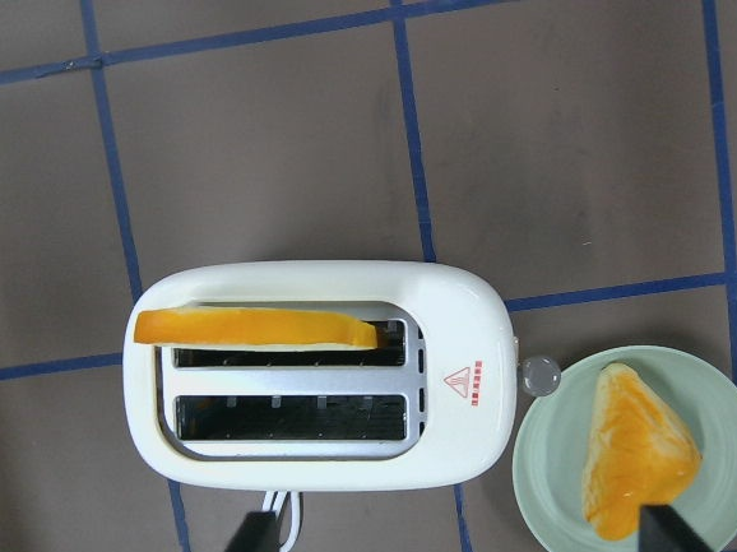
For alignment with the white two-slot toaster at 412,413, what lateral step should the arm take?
0.5 inches left, approximately.
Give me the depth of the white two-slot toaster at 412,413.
It's about 12.8 inches away.
